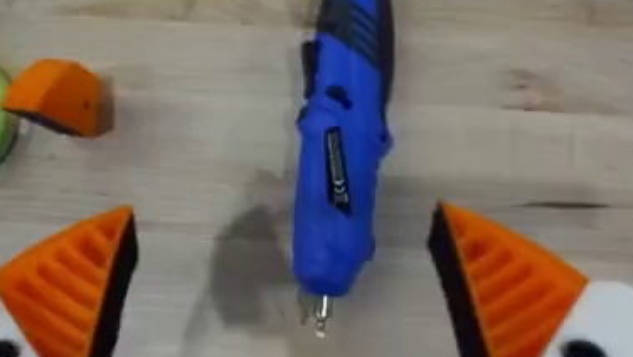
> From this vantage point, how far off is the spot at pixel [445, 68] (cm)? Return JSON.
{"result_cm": 40.2}
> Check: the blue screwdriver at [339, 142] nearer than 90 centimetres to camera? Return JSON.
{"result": true}
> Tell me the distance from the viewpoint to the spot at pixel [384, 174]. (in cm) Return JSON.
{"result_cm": 39.4}
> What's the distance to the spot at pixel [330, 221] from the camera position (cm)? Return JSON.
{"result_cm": 34.6}
